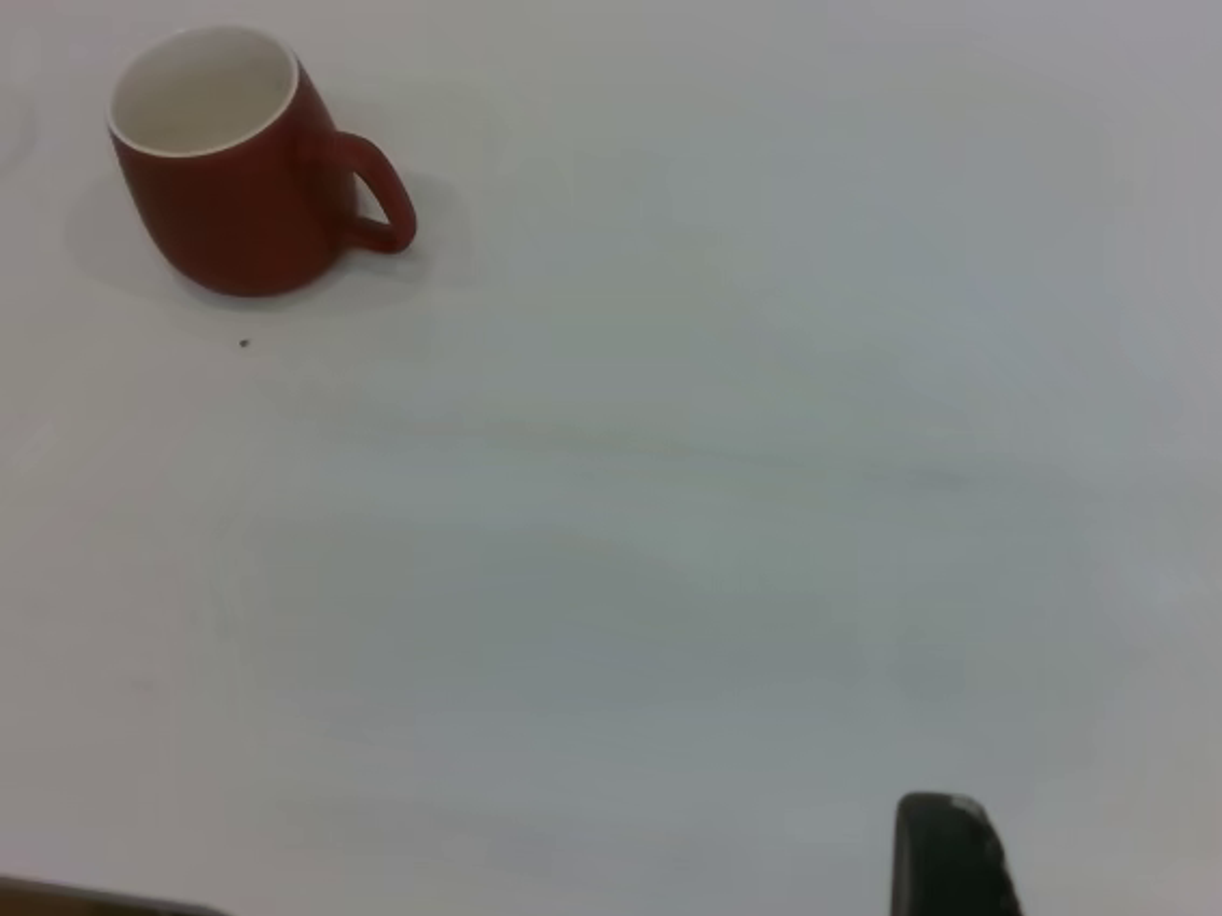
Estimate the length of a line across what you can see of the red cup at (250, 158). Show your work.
Physical size: about 9.2 cm
Opposite edges: (136, 206), (333, 124)
Size in pixels = sqrt((333 - 136)^2 + (206 - 124)^2) = 213 px
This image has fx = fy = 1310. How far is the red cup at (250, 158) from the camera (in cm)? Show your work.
Distance from the camera = focal length * physical size / size in pixels = 1310 * 9.2 / 213 = 56.6 cm
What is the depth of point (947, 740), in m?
0.49
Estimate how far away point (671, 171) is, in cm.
63.7
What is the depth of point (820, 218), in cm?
61.8
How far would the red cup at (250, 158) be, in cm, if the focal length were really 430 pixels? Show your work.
Distance from the camera = focal length * physical size / size in pixels = 430 * 9.2 / 213 = 18.6 cm
